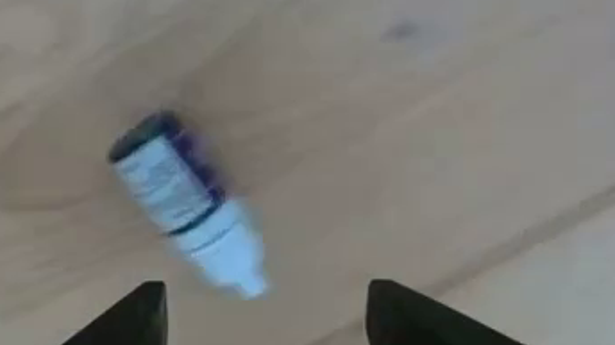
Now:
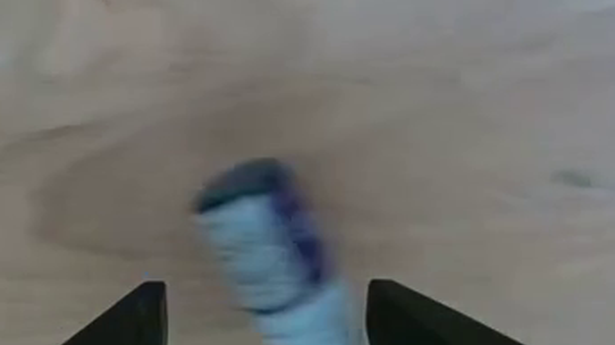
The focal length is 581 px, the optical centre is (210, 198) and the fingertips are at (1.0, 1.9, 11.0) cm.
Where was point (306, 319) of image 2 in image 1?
[212, 228]
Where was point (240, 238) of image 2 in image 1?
[151, 175]
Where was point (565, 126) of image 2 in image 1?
out of view
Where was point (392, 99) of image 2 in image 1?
[235, 14]
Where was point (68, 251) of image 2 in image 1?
[25, 215]
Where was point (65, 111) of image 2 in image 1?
out of view
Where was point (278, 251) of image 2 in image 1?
[181, 180]
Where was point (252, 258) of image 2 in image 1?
[163, 189]
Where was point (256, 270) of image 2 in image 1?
[167, 198]
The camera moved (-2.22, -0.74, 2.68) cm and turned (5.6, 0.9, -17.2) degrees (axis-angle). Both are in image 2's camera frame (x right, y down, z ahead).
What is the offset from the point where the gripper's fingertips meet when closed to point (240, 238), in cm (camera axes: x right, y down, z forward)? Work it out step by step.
Same point in image 1: (151, 175)
Lens distortion: small
Without the rotation = (151, 175) rotated by (-5.6, -0.9, 17.2) degrees = (143, 213)
Parallax in x = 143 - 240 = -97 px
Pixels from centre = 143 - 210 = -67 px
Depth = (focal length * move right - pixels from centre * move ahead) / parallax = (581 * (-2.22) - (-67) * 2.68) / (-97) = (-1289.82 - (-179.56)) / (-97) = -1110.26 / (-97) = 11.4 cm
Right of the camera = (x - centre x) * depth / focal length = (240 - 210) * 11.4 / 581 = 0.6 cm
Down from the camera = (y - centre y) * depth / focal length = (238 - 198) * 11.4 / 581 = 0.8 cm
Offset = (right, down, depth) - fingertips = (0.6, 0.8, 11.4) - (1.0, 1.9, 11.0) = (-0.4, -1.1, 0.4) cm
Would the fingertips close on that exact spot? maybe
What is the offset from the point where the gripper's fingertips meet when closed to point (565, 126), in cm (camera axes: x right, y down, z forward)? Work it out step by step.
Same point in image 1: out of view, so can't triangulate
Estimated depth: about 11.6 cm
Right of the camera = (x - centre x) * depth / focal length = (565 - 210) * 11.6 / 581 = 7.1 cm
Down from the camera = (y - centre y) * depth / focal length = (126 - 198) * 11.6 / 581 = -1.4 cm
Offset = (right, down, depth) - fingertips = (7.1, -1.4, 11.6) - (1.0, 1.9, 11.0) = (6.1, -3.3, 0.6) cm
Would the fingertips close on that exact spot? no
